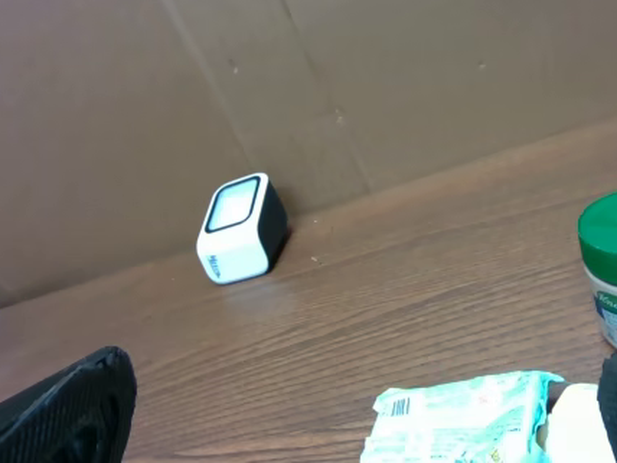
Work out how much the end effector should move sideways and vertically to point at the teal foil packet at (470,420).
Right by 0.051 m, then down by 0.147 m.
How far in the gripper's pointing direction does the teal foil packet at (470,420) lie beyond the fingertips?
0.114 m.
